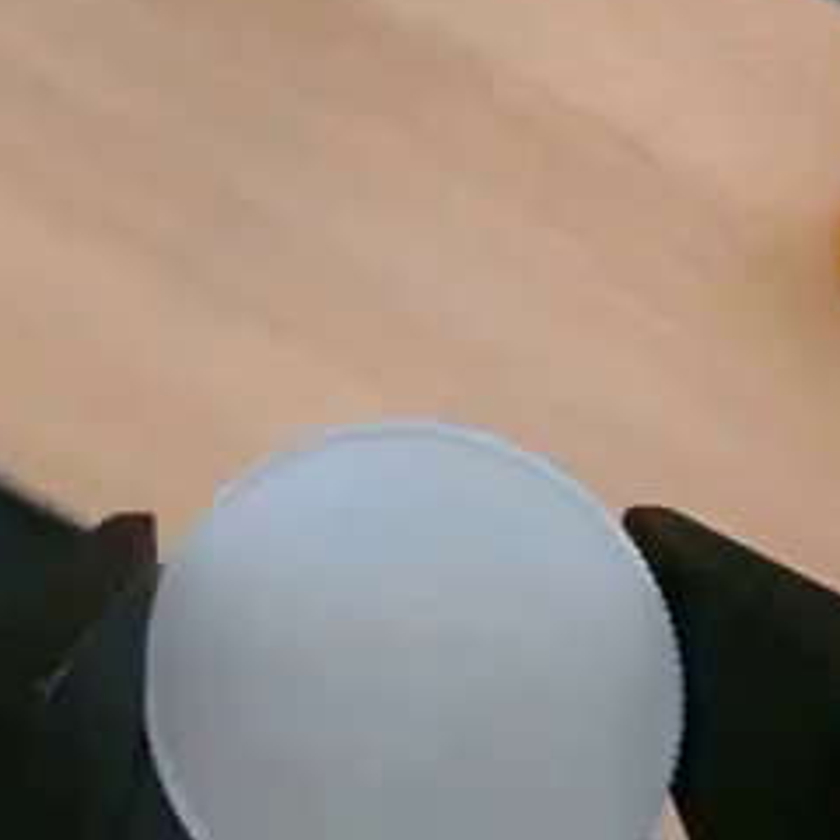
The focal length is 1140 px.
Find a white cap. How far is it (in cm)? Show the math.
Location: (414, 666)
Opposite edges: (148, 693), (680, 693)
Size in the image = 680 − 148 = 532 px
True size ≈ 4.3 cm
Depth = focal length × true size / size in the image = 1140 × 4.3 / 532 = 9.2 cm
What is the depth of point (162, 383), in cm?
26.2
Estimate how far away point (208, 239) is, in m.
0.268
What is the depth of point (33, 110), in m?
0.275
